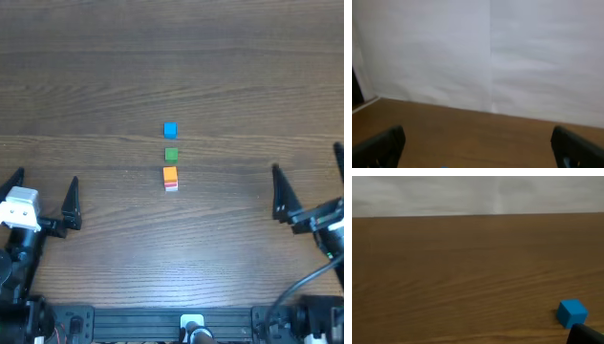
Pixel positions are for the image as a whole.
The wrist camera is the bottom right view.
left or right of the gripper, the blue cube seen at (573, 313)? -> Right.
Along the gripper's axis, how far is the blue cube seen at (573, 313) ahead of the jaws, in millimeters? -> 196 mm.
